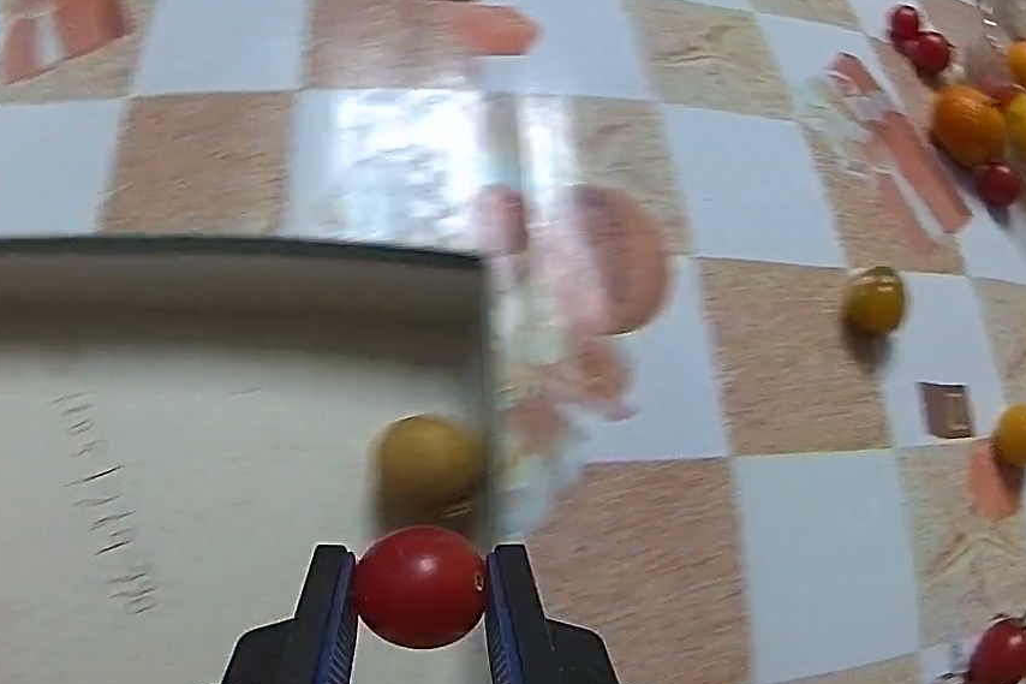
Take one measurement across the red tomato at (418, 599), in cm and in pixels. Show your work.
Actual size ≈ 1.9 cm
Edges: (418, 527), (418, 648)
Size in the image = 648 - 527 = 121 px
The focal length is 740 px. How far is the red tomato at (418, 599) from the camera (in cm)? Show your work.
Depth = focal length · actual size / size in the image = 740 · 1.9 / 121 = 11.6 cm
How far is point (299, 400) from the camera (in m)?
0.194
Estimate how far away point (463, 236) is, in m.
0.221
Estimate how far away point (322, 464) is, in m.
0.188
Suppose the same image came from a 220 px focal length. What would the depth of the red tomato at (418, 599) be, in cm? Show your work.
Depth = focal length · actual size / size in the image = 220 · 1.9 / 121 = 3.5 cm
